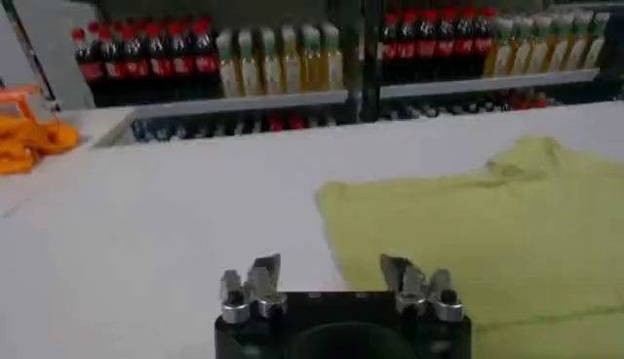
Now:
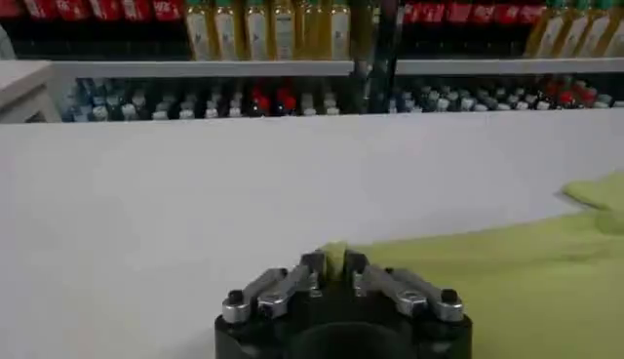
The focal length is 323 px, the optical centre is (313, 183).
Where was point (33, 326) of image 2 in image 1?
[199, 215]
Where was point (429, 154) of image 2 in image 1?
[388, 139]
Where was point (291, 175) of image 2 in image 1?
[308, 154]
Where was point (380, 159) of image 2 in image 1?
[359, 143]
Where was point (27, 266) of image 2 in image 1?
[184, 198]
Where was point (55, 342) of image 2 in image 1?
[212, 219]
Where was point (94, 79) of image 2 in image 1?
[144, 120]
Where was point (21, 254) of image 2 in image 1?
[179, 194]
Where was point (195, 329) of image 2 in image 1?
[272, 210]
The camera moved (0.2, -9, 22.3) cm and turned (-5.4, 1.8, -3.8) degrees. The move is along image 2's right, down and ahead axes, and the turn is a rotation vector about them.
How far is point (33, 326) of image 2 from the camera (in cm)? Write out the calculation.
In image 1: (199, 215)
Lens distortion: small
Corrected for the turn = (199, 215) rotated by (5.4, -1.8, 3.8) degrees = (187, 177)
Shift in x = 187 − 33 = 154 px
Pixels from centre = 187 − 313 = -126 px
Depth = (focal length × move right − pixels from centre × move ahead) ÷ shift = (323 × 0.2 − (-126) × 22.3) ÷ 154 = (64.6 − (-2809.8)) ÷ 154 = 2874.4 ÷ 154 = 18.7 cm
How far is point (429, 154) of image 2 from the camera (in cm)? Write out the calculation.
In image 1: (388, 139)
Lens distortion: small
Corrected for the turn = (388, 139) rotated by (5.4, -1.8, 3.8) degrees = (382, 113)
Shift in x = 382 − 429 = -47 px
Pixels from centre = 382 − 313 = 69 px
Depth = (focal length × move right − pixels from centre × move ahead) ÷ shift = (323 × 0.2 − 69 × 22.3) ÷ (-47) = (64.6 − 1538.7) ÷ (-47) = -1474.1 ÷ (-47) = 31.4 cm
